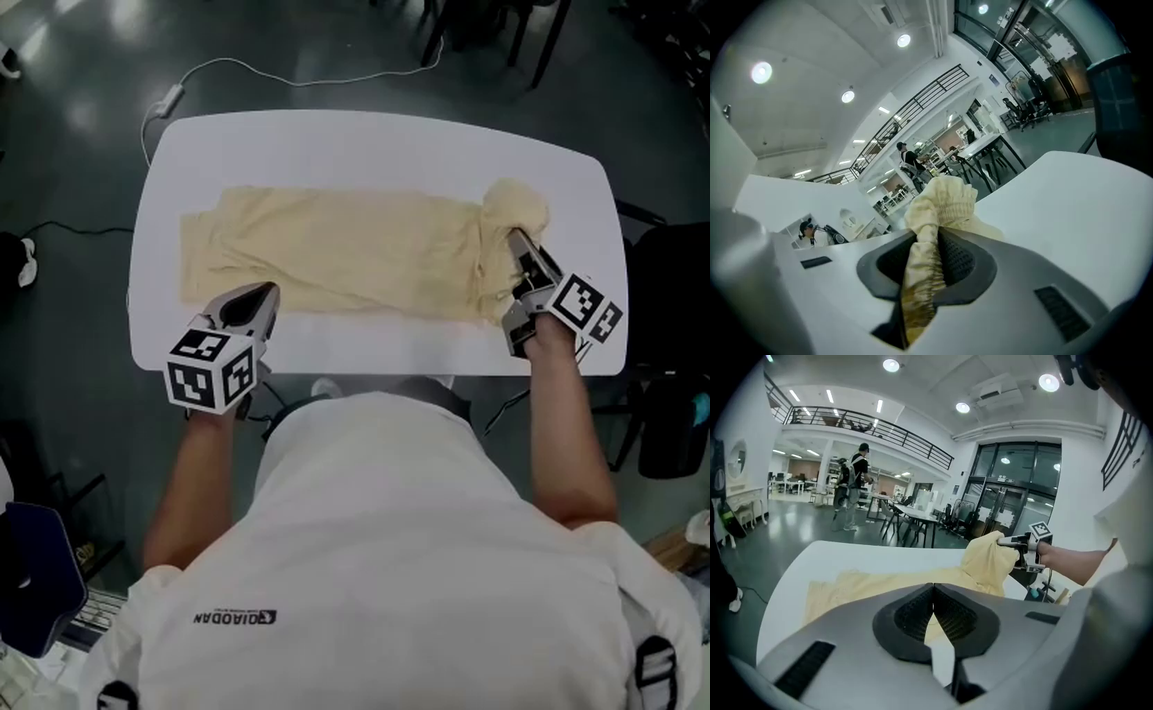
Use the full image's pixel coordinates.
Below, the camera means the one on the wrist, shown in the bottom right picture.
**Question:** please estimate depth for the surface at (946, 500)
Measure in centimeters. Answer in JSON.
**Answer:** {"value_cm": 523.1}

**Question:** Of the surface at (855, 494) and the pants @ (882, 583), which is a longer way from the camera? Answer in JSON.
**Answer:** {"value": "surface at (855, 494)"}

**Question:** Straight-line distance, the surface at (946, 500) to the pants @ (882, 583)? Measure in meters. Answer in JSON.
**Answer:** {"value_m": 5.295}

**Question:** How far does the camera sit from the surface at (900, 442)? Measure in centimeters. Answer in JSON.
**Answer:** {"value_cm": 348.7}

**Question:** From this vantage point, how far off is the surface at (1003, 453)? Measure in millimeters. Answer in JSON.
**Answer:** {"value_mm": 3280}

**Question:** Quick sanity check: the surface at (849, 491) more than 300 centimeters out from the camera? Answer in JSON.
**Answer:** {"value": false}

